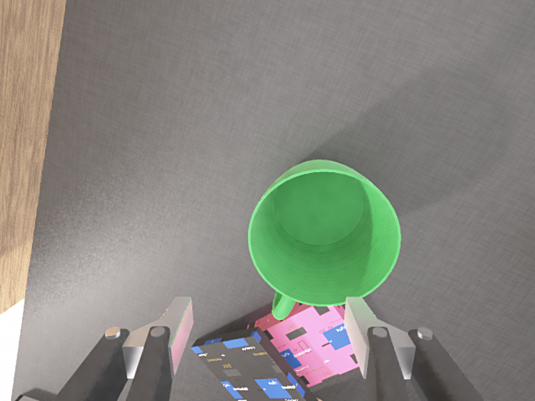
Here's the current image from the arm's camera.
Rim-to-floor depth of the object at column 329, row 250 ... 2.7 inches
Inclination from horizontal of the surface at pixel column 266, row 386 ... 20 deg
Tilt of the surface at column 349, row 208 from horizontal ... 0 deg
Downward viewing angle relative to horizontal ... 71 deg
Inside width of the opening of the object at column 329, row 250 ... 3.3 inches
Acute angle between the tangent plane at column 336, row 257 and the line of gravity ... 8 deg
